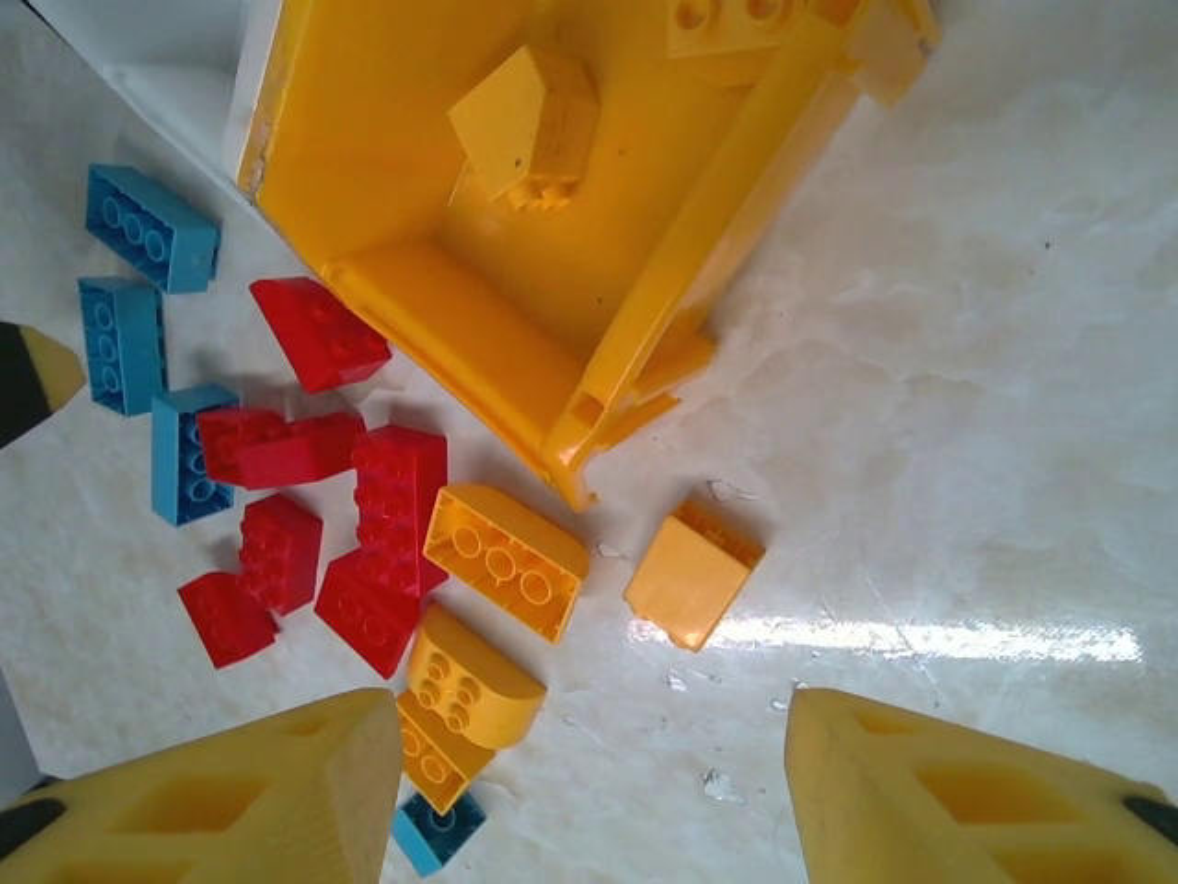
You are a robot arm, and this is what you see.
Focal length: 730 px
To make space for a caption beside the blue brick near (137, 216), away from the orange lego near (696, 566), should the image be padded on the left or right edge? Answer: left
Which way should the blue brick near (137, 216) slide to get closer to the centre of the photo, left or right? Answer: right
